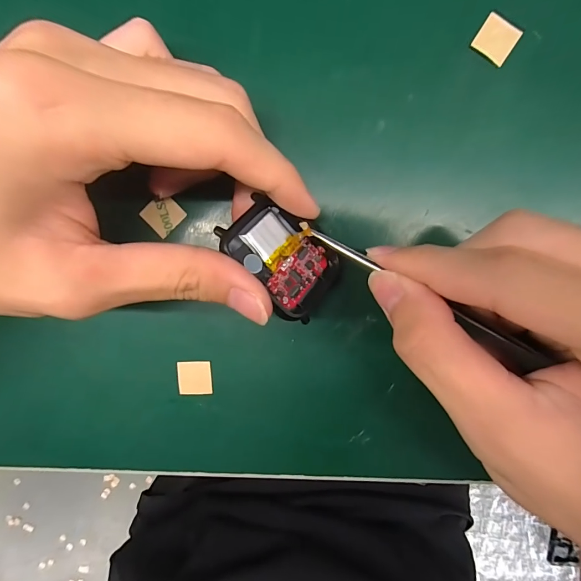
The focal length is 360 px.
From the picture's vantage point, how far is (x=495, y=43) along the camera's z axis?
0.476 ft

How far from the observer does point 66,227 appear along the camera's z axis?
0.364 ft

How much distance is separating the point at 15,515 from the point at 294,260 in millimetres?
1312

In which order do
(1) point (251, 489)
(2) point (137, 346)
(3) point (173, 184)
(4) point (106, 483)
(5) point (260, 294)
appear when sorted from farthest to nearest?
1. (4) point (106, 483)
2. (1) point (251, 489)
3. (2) point (137, 346)
4. (3) point (173, 184)
5. (5) point (260, 294)

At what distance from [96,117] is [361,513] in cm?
39.3

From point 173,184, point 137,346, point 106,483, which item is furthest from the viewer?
point 106,483

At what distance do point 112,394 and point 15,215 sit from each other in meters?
0.098

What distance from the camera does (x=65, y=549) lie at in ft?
3.238

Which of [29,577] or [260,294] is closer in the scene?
[260,294]

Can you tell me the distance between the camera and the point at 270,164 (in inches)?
4.70

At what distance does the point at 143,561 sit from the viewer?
335 millimetres

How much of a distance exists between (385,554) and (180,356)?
302 mm

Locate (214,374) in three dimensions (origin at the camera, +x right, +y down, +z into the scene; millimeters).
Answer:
(-35, 39, 165)

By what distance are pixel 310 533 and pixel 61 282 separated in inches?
12.93

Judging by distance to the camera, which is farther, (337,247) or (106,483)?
(106,483)

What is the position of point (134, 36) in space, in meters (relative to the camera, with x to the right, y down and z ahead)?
(-0.056, -0.091, 0.132)

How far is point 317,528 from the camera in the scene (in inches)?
13.06

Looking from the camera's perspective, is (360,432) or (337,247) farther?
(360,432)

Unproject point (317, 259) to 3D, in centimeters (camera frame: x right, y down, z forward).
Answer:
(1.1, -1.3, 14.8)

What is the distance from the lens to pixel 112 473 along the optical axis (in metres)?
0.974

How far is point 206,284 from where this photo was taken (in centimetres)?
12.1

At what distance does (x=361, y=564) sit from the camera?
1.028 feet
